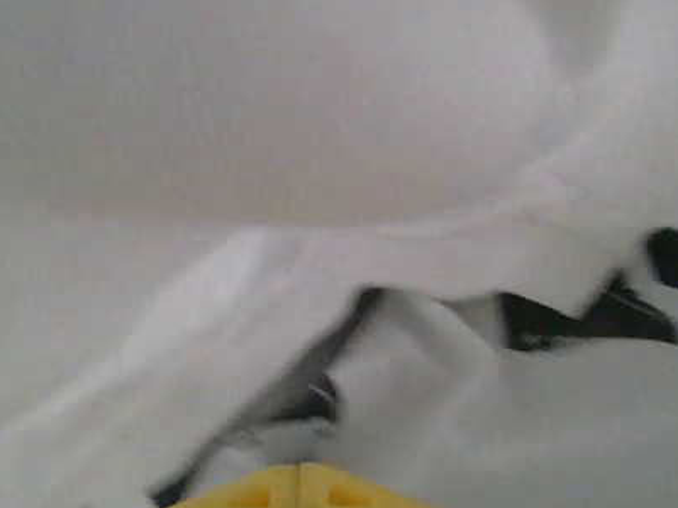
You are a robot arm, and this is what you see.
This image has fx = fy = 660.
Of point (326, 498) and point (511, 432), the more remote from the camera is point (511, 432).
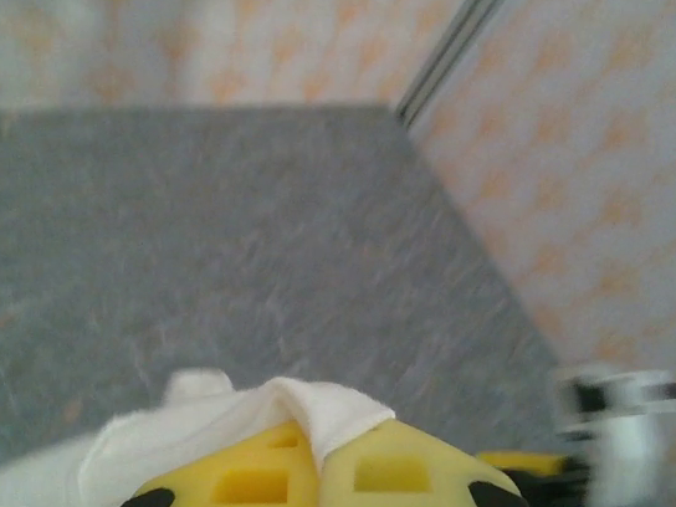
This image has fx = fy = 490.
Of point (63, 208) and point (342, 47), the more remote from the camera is point (342, 47).
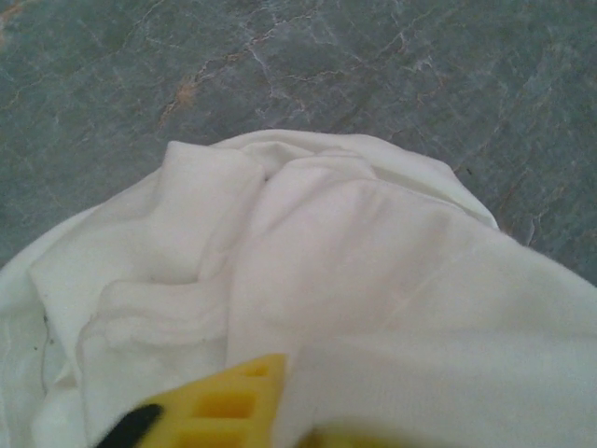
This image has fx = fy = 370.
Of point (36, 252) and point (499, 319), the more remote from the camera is point (36, 252).
